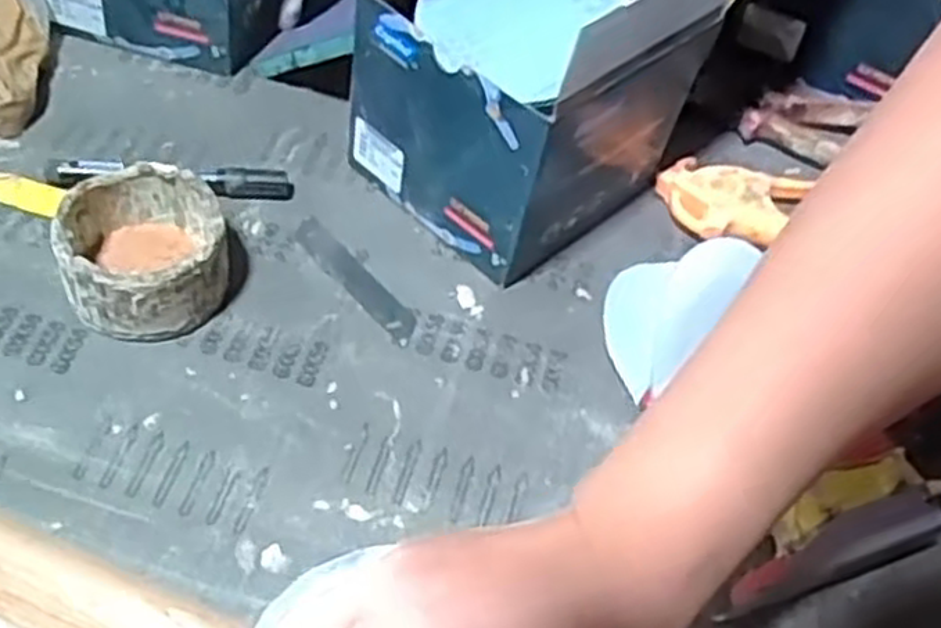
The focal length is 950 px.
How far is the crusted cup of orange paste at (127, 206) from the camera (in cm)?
47.8
